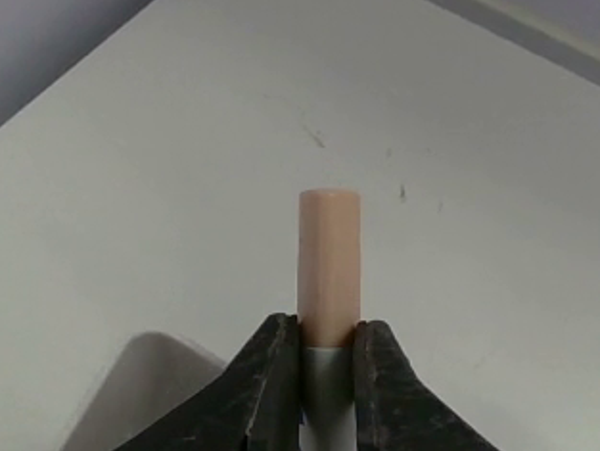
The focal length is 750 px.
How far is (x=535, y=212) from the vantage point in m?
0.36

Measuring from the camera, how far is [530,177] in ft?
1.23

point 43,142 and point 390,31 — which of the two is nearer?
point 43,142

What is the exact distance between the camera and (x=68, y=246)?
0.34 m

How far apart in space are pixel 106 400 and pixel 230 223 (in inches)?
7.24

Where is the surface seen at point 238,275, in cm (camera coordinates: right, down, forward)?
(-2.7, 2.2, 33.4)

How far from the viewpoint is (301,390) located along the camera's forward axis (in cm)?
13.3

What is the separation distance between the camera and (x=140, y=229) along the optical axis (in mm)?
345

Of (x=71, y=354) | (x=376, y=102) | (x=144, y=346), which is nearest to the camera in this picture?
(x=144, y=346)

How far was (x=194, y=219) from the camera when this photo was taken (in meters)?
0.35

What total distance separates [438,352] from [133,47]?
0.749 ft

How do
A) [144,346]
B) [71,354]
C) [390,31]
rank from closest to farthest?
[144,346] < [71,354] < [390,31]

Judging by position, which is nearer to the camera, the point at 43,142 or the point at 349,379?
the point at 349,379

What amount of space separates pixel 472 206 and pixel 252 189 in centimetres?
10.7

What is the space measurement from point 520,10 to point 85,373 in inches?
12.88

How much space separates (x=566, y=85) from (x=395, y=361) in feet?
1.13

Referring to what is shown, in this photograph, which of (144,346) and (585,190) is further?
(585,190)

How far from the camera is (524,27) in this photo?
1.448 ft

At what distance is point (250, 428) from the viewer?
0.292 ft

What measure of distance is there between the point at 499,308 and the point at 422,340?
1.59 inches

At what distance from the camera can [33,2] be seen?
0.38m

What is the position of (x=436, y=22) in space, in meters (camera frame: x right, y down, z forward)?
(0.080, -0.118, 0.435)

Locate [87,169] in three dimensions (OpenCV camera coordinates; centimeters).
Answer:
(-9.9, -2.6, 36.2)
